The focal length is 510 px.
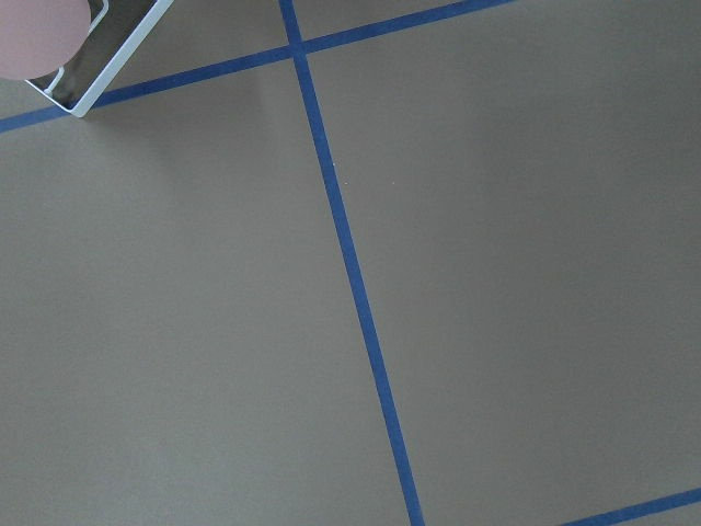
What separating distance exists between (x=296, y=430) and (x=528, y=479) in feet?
0.59

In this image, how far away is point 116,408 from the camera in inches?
15.04

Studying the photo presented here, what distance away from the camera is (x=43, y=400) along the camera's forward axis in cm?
38.2

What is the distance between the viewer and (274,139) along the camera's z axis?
38.4 cm

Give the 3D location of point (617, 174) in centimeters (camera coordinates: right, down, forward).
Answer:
(20.2, -6.9, 38.5)

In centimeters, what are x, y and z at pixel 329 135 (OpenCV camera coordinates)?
(-1.7, -9.9, 38.4)

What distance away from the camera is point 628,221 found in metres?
0.39

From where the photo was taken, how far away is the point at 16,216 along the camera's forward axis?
382 millimetres

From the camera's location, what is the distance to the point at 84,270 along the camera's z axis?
382 millimetres

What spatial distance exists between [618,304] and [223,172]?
31.4 centimetres

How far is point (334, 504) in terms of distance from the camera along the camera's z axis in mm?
383

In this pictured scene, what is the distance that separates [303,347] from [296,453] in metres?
0.08

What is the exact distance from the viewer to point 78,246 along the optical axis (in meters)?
0.38

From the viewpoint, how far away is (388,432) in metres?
0.38

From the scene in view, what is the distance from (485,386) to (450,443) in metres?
0.05

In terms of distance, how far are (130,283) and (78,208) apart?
0.07m

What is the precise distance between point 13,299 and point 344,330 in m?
0.25

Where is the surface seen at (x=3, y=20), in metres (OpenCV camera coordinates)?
(-0.195, -0.138, 0.283)
